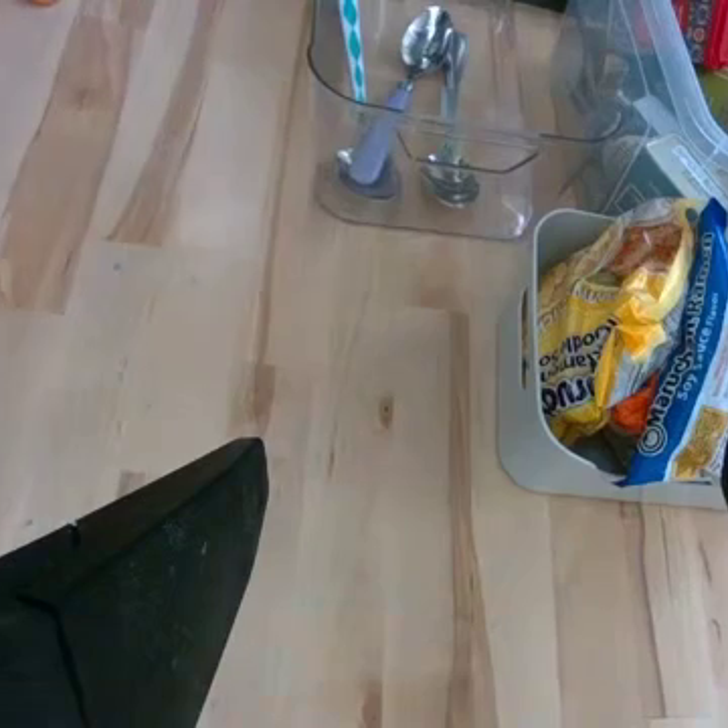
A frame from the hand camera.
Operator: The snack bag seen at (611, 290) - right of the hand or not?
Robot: Yep
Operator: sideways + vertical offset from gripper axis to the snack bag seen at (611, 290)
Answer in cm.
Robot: The in-plane displacement from the gripper axis to the snack bag seen at (611, 290) amounts to 6.5 cm right and 2.2 cm down.
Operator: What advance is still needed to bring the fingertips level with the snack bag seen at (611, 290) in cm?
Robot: The fingertips would come level with the snack bag seen at (611, 290) after a forward move of 20.6 cm.
